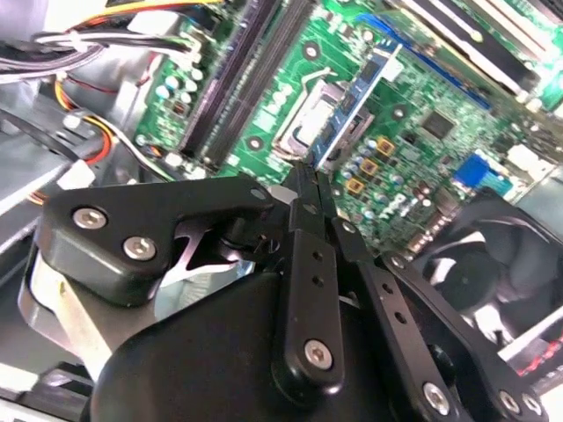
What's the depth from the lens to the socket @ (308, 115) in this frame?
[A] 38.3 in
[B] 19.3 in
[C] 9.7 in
C
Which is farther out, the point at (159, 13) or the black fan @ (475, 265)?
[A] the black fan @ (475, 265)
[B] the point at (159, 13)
B
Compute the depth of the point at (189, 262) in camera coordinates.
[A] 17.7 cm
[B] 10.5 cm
B
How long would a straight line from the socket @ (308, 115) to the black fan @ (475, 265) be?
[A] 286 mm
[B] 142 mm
B
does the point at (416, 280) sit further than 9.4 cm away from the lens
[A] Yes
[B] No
A
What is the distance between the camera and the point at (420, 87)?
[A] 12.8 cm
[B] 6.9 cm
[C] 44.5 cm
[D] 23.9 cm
D
